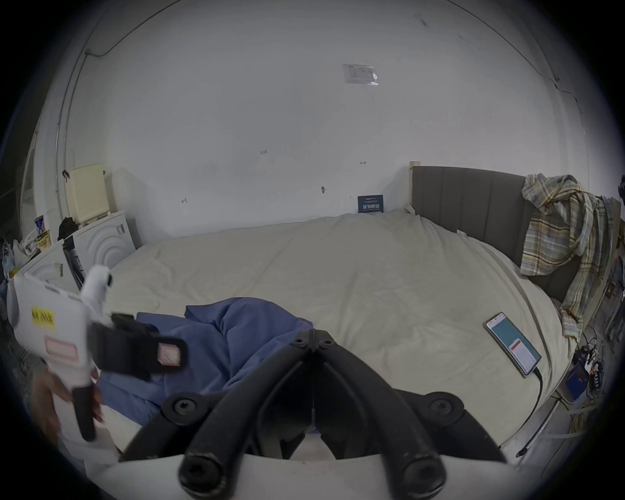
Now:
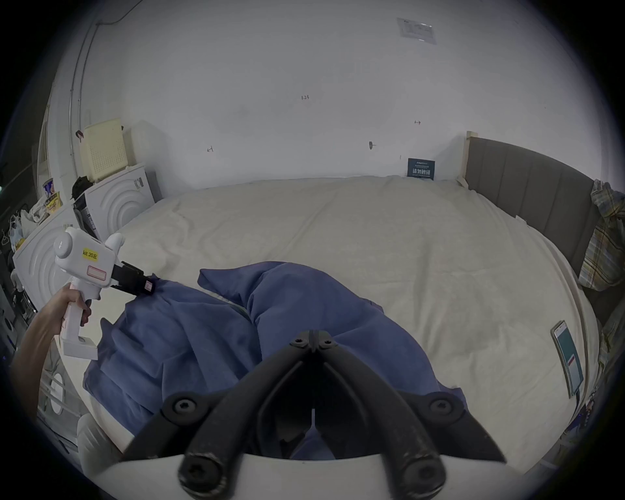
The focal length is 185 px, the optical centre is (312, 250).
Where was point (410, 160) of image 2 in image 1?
[360, 198]
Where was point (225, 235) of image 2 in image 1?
[202, 279]
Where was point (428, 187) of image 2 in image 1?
[374, 220]
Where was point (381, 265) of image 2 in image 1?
[316, 293]
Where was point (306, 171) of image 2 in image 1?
[268, 218]
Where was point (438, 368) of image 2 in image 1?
hidden
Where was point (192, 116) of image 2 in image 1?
[167, 168]
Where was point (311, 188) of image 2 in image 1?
[271, 234]
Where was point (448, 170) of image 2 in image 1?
[396, 200]
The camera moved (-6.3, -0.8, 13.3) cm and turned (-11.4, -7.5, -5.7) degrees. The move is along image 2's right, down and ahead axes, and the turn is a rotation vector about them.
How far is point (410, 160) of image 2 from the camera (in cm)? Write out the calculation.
In image 1: (360, 198)
Lens distortion: too large to triangulate
Depth by eye ≈ 87.3 cm
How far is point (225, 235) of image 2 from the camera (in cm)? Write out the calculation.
In image 1: (202, 279)
Lens distortion: too large to triangulate
Depth by eye ≈ 45.3 cm
